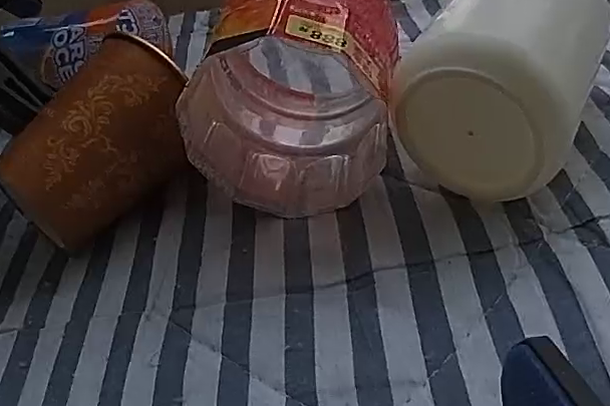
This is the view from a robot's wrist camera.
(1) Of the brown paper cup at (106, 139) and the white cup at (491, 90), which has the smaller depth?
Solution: the white cup
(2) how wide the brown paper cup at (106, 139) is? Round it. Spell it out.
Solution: six centimetres
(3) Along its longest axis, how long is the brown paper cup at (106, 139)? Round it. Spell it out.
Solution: nine centimetres
